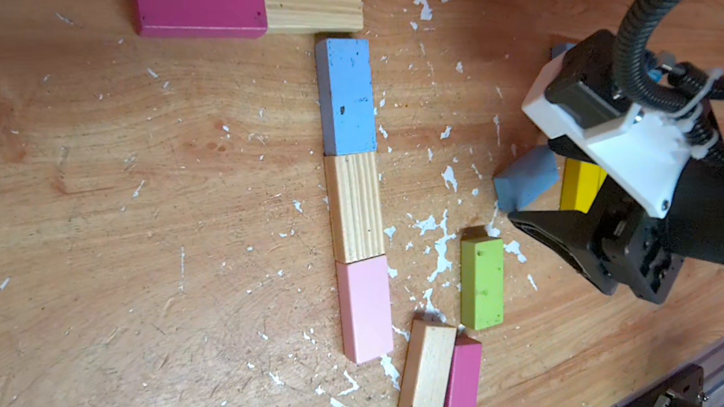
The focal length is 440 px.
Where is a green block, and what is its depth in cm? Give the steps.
Pixel: (481, 249)
Edges: (482, 237), (482, 329)
Span in pixels = 329 - 237 = 92 px
Actual span ≈ 6.4 cm
Distance from the camera = focal length × actual span / span in pixels = 440 × 6.4 / 92 = 30.6 cm
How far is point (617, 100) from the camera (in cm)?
22.0
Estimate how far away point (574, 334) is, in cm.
40.4
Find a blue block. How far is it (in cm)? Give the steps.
Pixel: (342, 56)
Edges: (320, 98), (372, 93)
Span in pixels = √((372 - 320)² + (98 - 93)²) = 52 px
Actual span ≈ 3.1 cm
Distance from the camera = focal length × actual span / span in pixels = 440 × 3.1 / 52 = 26.2 cm
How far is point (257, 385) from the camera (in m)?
0.25
